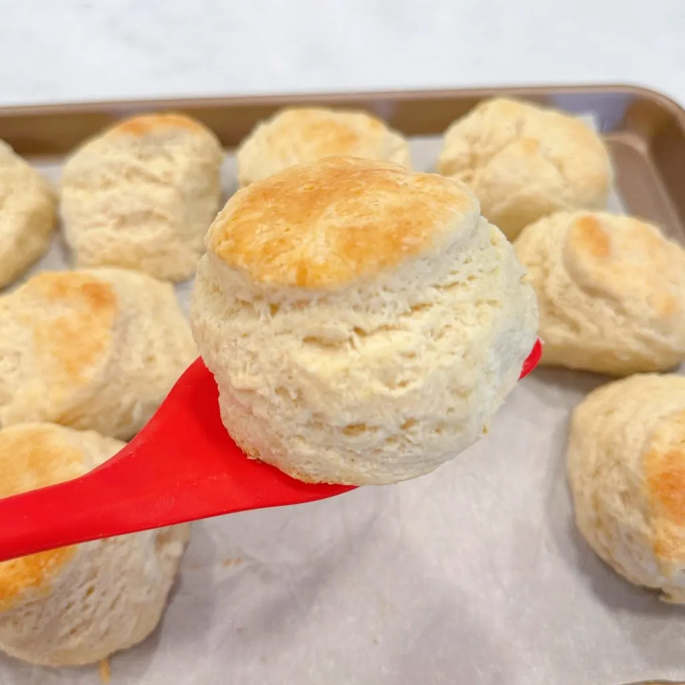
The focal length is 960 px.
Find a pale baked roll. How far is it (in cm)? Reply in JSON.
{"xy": [358, 320], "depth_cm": 19.1}
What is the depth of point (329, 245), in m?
0.188
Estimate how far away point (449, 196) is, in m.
0.199
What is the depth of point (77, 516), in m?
0.205
